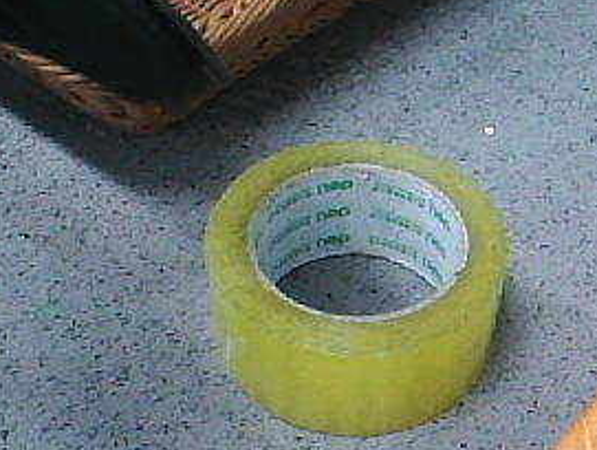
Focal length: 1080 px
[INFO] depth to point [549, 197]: 19.0in
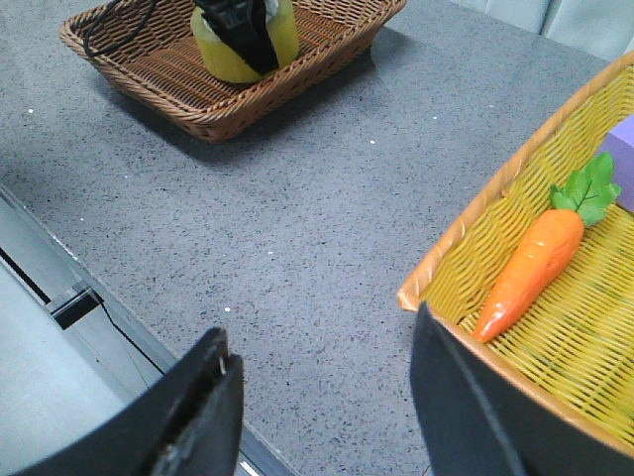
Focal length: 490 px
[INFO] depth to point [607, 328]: 14.4in
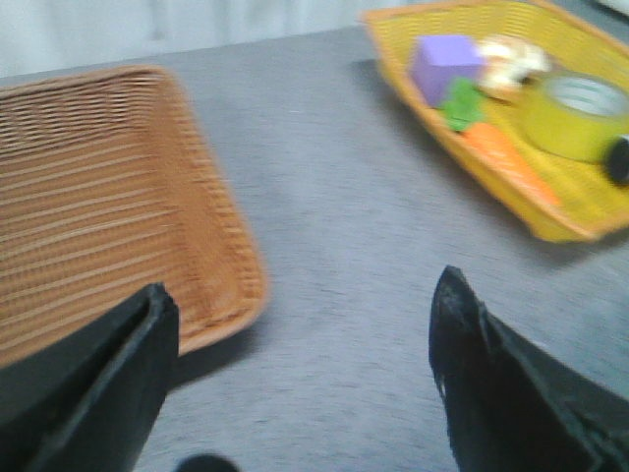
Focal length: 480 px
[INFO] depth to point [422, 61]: 21.6in
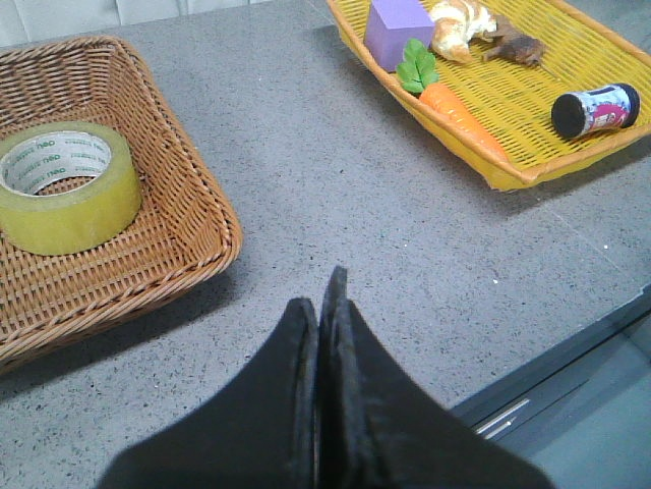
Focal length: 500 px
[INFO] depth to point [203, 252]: 14.8in
